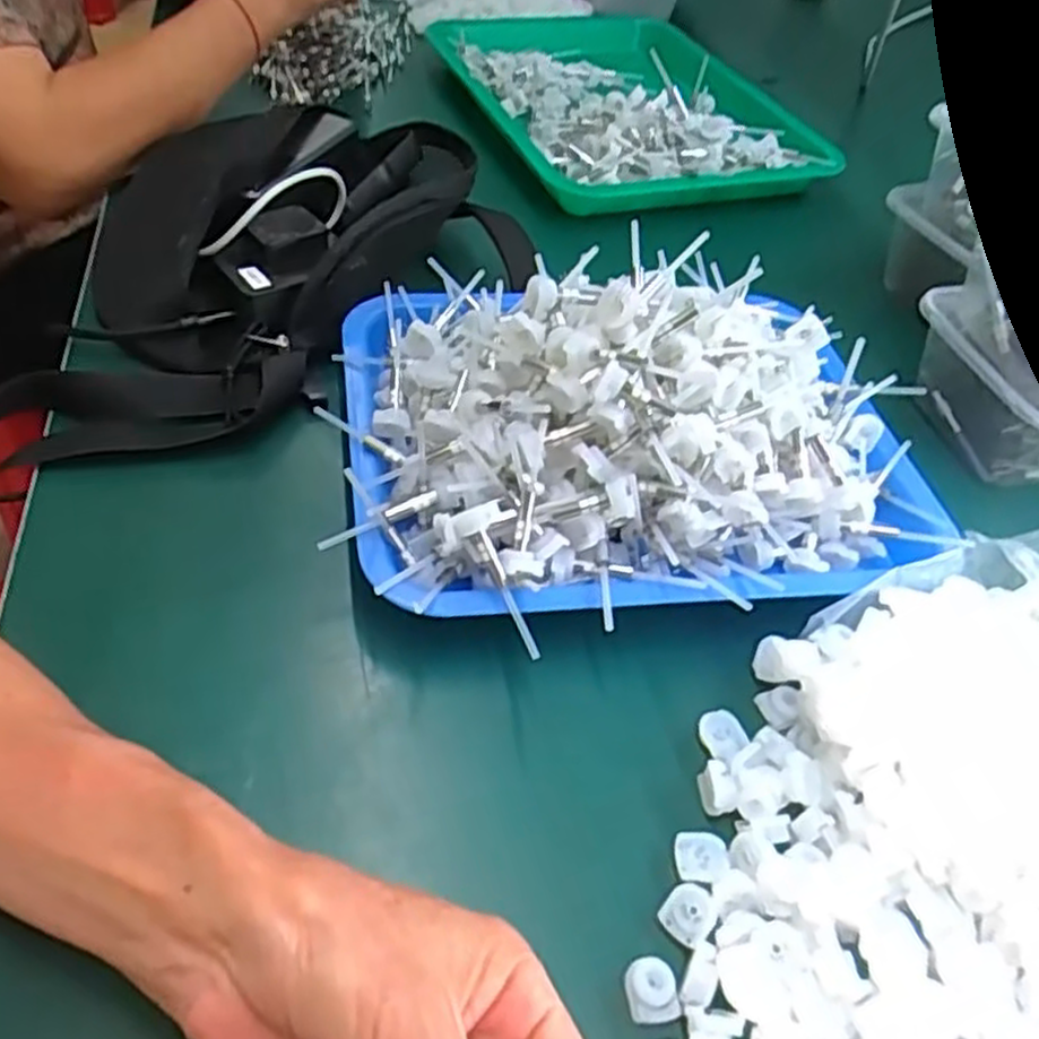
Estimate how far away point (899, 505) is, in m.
0.374
